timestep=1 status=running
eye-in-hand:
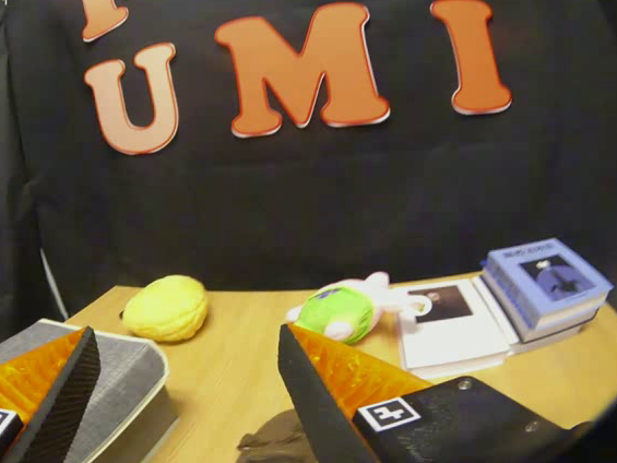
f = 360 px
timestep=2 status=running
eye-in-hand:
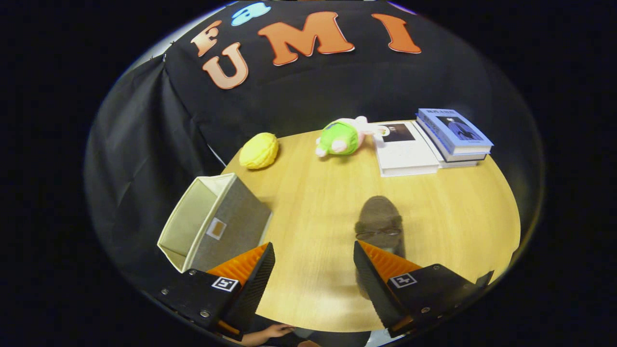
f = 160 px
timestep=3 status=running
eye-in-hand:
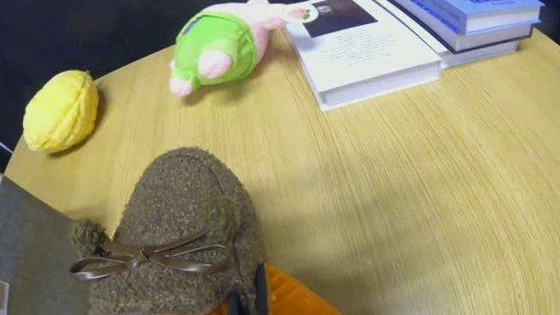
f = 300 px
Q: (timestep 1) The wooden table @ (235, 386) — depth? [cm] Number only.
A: 49.4
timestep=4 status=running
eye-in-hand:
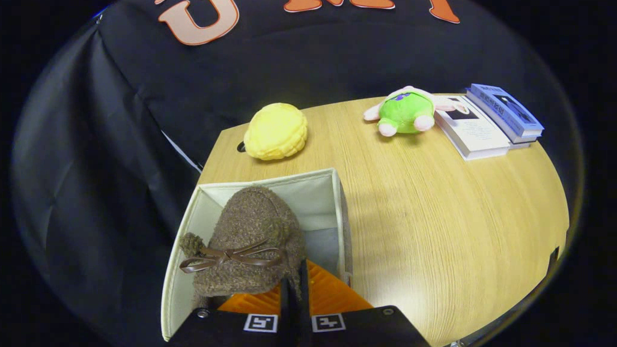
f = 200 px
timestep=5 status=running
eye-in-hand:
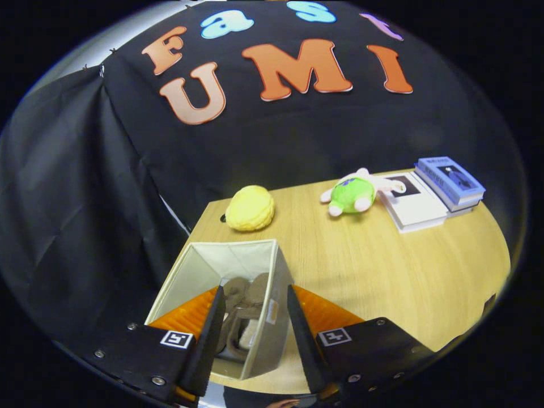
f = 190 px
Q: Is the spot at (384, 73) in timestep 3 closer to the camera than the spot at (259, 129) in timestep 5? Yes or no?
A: yes
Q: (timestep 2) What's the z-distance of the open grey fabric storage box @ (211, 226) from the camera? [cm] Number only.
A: 23.2
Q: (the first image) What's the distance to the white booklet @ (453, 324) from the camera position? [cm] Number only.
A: 54.0
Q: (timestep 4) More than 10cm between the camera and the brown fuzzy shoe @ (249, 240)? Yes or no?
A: yes
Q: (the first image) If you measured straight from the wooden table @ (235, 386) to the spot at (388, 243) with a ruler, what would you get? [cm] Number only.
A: 50.1
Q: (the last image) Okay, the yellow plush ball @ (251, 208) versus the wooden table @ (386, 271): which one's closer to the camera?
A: wooden table
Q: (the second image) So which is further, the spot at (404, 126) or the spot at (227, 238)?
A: spot at (404, 126)
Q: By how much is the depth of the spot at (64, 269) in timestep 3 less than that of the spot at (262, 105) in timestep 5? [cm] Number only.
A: 38.8
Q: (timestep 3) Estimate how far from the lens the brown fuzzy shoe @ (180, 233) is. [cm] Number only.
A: 13.4
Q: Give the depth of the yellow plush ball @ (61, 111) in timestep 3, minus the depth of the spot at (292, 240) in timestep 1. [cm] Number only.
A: -46.7
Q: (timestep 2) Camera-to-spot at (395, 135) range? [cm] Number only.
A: 44.4
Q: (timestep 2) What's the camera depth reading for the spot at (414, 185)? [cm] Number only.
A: 33.1
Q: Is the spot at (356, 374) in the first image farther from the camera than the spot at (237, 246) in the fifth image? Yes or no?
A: no
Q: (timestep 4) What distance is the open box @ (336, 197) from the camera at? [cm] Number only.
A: 18.5
